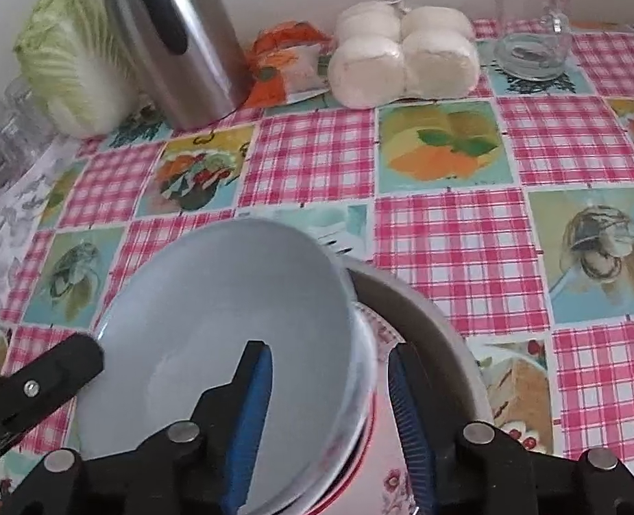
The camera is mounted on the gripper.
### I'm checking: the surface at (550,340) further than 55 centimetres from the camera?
No.

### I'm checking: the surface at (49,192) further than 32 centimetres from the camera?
Yes.

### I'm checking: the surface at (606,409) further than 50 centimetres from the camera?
No.

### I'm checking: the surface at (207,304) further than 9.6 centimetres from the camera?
Yes.

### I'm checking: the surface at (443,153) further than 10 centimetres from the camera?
Yes.

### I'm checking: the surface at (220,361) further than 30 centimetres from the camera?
No.

